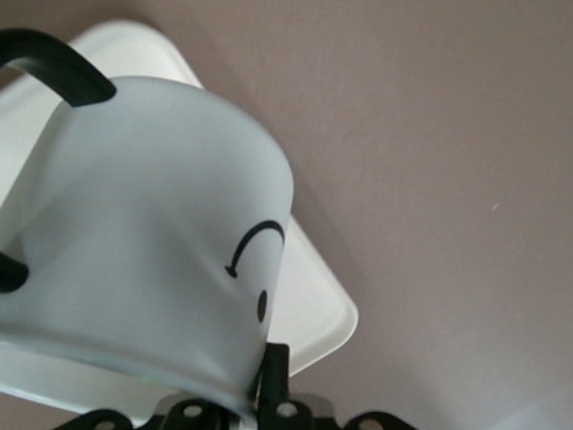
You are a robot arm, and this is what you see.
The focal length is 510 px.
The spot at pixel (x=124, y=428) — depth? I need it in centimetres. Approx. 11.2cm.
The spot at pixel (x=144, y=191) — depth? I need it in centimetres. Approx. 12.5cm.
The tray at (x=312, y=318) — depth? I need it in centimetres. Approx. 41.2cm.
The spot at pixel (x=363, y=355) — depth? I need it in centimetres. Approx. 45.4cm.
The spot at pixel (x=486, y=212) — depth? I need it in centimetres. Approx. 40.6cm.
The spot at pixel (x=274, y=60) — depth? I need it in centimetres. Approx. 30.5cm.
